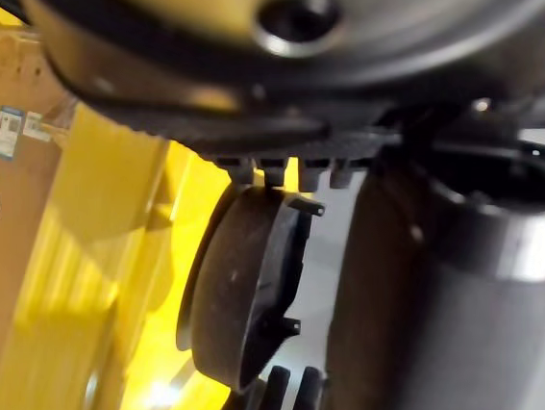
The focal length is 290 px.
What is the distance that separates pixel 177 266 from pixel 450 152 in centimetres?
12.6

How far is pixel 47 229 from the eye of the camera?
11.5cm

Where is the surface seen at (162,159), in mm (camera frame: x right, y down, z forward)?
(-41, -17, 110)

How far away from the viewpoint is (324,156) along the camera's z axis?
7.3 centimetres

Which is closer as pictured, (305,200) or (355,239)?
(355,239)

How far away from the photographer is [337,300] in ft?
0.21

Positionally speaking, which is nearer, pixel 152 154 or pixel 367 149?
pixel 367 149

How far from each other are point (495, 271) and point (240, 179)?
4.51 inches

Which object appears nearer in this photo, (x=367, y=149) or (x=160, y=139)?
(x=367, y=149)

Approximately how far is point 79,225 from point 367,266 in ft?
0.36

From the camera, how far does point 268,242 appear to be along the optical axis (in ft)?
0.46

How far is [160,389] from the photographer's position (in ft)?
0.52

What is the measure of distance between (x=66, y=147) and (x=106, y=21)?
0.286 feet

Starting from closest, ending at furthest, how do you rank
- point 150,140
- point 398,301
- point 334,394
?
point 398,301 → point 334,394 → point 150,140

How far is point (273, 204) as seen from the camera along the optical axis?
15.1 cm

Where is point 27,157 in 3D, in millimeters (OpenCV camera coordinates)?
(-289, -56, 348)

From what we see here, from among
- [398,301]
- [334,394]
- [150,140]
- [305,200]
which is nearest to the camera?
[398,301]

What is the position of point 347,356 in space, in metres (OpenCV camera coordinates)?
(0.016, 0.033, 0.061)

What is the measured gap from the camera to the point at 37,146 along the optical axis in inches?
13.54

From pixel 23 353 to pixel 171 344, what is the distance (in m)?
0.06

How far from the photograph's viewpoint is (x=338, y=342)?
0.214ft

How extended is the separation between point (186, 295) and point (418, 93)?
150 millimetres

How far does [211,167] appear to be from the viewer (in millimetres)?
146
